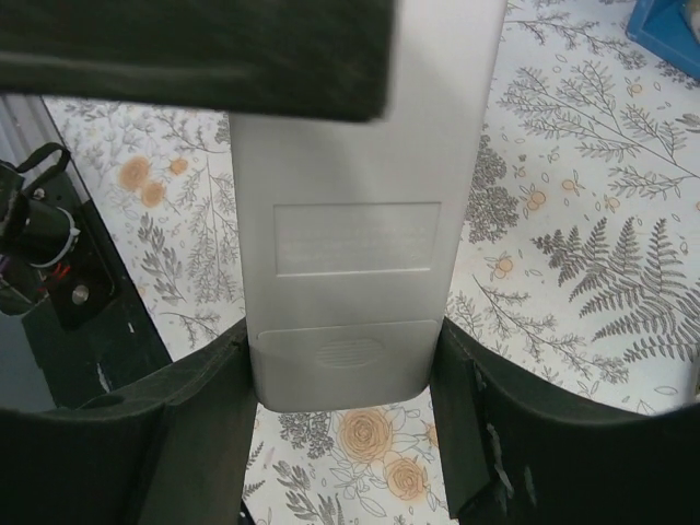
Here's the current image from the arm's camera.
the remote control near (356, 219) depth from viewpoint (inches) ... 3.8
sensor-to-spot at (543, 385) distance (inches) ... 3.4
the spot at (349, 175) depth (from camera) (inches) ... 3.6
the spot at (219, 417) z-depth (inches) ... 3.7
